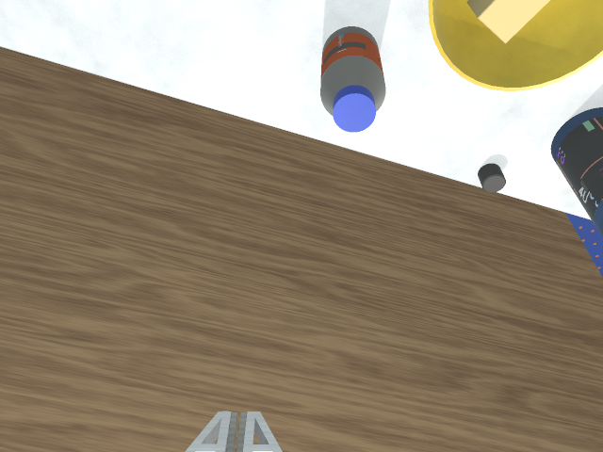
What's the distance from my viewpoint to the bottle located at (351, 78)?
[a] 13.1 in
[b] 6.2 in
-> [a]
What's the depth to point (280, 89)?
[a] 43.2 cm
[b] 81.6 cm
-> [a]
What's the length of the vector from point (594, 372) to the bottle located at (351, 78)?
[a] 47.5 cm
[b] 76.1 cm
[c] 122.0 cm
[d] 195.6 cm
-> [b]
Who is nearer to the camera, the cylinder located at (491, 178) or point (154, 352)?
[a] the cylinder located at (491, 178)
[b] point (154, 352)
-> [a]
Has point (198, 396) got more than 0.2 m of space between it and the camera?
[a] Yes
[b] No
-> [a]
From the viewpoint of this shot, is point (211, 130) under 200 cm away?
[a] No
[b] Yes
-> [b]
